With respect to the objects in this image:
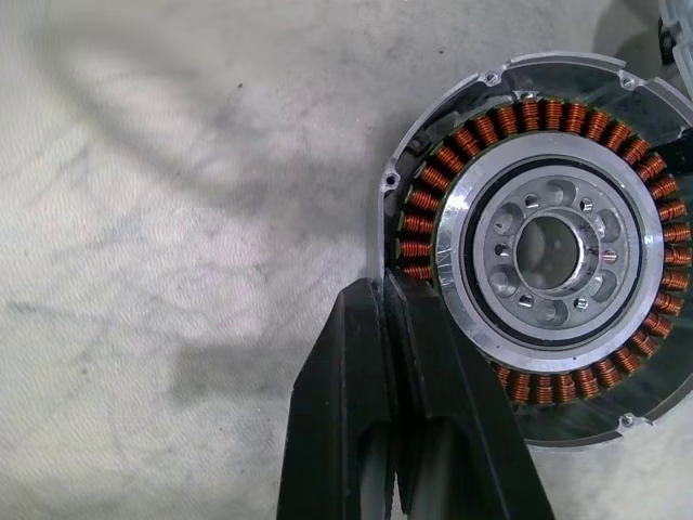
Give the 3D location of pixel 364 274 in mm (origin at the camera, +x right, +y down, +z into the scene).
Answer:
(6, 4, 115)

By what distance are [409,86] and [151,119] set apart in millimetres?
72

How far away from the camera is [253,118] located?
0.364 ft

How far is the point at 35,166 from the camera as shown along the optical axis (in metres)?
0.096

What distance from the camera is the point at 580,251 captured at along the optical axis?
10.9cm

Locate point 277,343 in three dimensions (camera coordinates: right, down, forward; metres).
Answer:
(-0.016, 0.021, 0.109)

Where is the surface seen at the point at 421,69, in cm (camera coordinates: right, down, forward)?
(2.4, -5.6, 12.6)

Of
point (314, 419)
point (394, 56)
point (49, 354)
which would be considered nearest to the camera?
point (314, 419)

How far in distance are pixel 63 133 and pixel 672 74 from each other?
0.590 feet

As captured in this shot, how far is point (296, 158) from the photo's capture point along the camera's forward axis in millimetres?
114

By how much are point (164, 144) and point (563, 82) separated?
0.337 ft

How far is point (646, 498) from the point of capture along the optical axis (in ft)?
0.453

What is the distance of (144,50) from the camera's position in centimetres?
10.4

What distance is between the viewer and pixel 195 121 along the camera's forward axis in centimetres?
10.7

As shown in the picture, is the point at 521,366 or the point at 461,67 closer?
the point at 521,366

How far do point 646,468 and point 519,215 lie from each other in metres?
0.104

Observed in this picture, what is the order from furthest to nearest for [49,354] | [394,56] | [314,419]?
[394,56], [49,354], [314,419]

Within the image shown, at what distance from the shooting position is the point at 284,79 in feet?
0.374

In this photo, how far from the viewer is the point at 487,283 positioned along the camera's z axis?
10.2cm

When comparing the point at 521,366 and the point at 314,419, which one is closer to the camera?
the point at 314,419

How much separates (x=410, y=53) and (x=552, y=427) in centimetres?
11.0

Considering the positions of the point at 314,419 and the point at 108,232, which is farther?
the point at 108,232

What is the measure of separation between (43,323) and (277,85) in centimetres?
8.1
